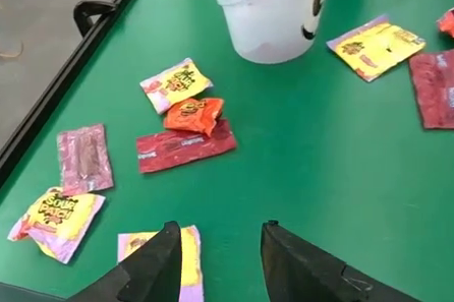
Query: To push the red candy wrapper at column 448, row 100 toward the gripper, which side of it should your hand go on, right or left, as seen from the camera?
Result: Right.
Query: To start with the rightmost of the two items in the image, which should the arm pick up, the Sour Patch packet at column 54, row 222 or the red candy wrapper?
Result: The red candy wrapper.
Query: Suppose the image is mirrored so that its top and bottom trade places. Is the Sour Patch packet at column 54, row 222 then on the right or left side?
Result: Left.
